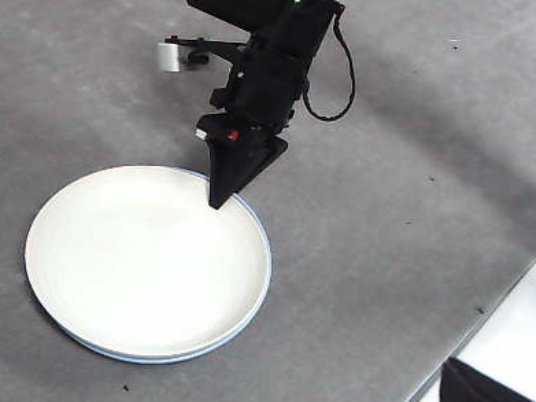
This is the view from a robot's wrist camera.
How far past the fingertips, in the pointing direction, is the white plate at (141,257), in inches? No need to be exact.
16 inches
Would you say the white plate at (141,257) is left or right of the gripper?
left
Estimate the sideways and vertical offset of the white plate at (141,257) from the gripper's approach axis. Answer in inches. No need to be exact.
3 inches left, then 6 inches down
